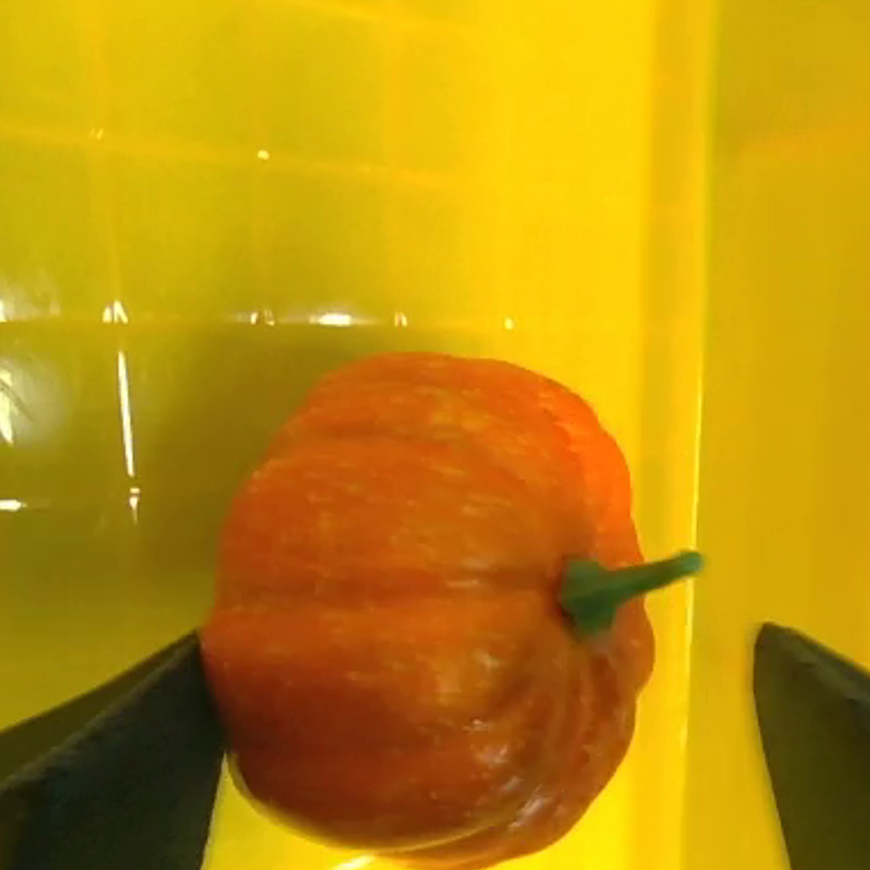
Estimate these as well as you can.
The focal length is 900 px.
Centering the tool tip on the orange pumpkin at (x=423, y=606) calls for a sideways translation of 0.01 m to the left.
